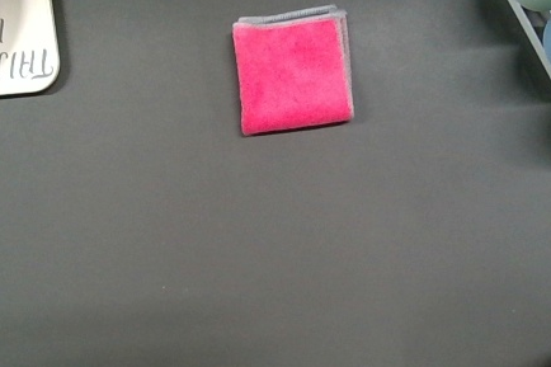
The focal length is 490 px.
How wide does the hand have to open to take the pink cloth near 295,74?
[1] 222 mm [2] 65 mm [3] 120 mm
3
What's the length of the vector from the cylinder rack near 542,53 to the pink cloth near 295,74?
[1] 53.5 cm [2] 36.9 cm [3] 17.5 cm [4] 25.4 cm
4
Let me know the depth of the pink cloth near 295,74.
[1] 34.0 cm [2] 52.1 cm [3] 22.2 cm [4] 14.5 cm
2
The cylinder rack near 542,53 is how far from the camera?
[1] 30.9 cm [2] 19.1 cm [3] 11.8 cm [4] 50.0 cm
4
